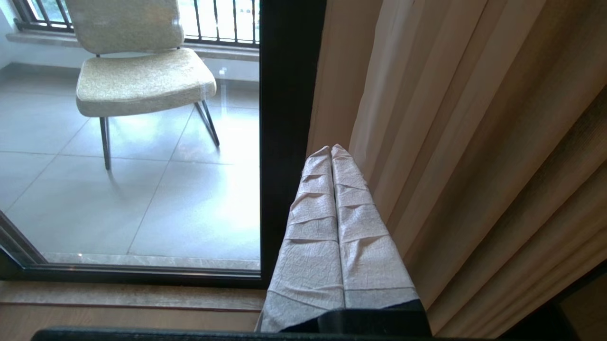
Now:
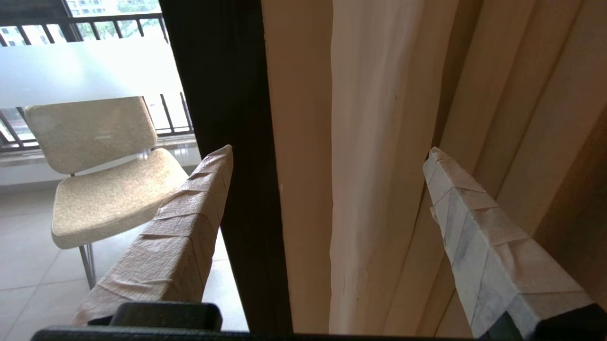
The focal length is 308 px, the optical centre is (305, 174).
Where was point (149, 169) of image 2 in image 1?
[173, 63]
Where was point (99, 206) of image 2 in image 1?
[122, 84]
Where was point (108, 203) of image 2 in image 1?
[131, 84]
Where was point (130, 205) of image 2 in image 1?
[153, 89]
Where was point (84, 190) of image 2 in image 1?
[109, 70]
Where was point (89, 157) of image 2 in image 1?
[116, 40]
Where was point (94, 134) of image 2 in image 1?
[124, 17]
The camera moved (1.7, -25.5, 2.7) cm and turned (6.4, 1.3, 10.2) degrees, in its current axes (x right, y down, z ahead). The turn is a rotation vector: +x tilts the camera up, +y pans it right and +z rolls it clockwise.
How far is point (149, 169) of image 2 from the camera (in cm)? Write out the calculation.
Same point in image 1: (173, 63)
Lens distortion: small
Corrected for the turn = (173, 63) rotated by (-6.4, -1.3, -10.2) degrees = (154, 124)
Parallax in y = 124 - 169 = -45 px
Pixels from centre = 124 - 174 = -50 px
Depth = (focal length * move down - pixels from centre * move ahead) / parallax = (308 * (-25.5) - (-50) * 2.7) / (-45) = (-7854 - (-135)) / (-45) = -7719 / (-45) = 171.5 cm
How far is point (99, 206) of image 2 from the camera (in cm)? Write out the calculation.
Same point in image 1: (122, 84)
Lens distortion: small
Corrected for the turn = (122, 84) rotated by (-6.4, -1.3, -10.2) degrees = (106, 153)
Parallax in y = 153 - 206 = -53 px
Pixels from centre = 153 - 174 = -21 px
Depth = (focal length * move down - pixels from centre * move ahead) / parallax = (308 * (-25.5) - (-21) * 2.7) / (-53) = (-7854 - (-56.7)) / (-53) = -7797.3 / (-53) = 147.1 cm
